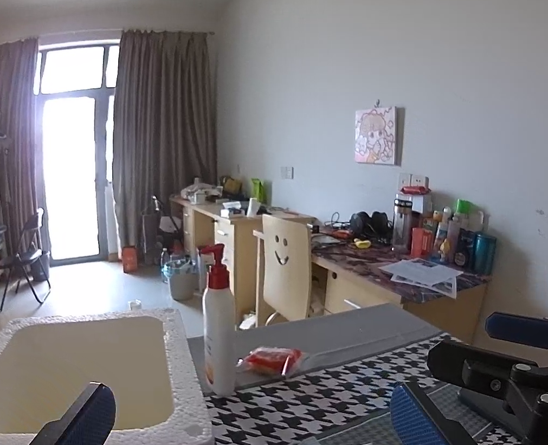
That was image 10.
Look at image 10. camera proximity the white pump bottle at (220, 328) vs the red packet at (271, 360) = the white pump bottle
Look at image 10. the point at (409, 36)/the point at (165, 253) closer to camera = the point at (409, 36)
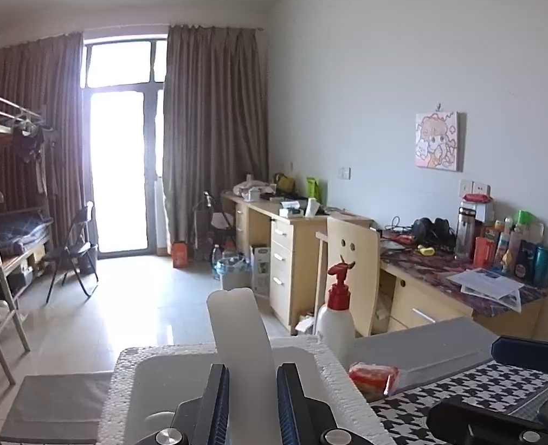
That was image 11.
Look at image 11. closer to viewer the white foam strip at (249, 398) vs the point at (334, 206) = the white foam strip at (249, 398)
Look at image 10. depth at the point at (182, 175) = 3.79 meters
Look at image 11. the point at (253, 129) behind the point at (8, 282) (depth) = 1.63 meters
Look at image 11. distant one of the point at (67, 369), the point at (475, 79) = the point at (67, 369)
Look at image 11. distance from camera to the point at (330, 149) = 2.56 meters
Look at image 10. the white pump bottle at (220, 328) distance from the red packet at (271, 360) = 0.12 meters
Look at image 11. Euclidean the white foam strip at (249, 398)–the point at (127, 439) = 0.11 meters
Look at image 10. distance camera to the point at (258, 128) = 2.90 meters
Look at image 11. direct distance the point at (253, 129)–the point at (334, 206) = 1.71 meters
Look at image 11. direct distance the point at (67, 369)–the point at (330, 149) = 2.36 meters
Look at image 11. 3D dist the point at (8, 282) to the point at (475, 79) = 3.49 meters
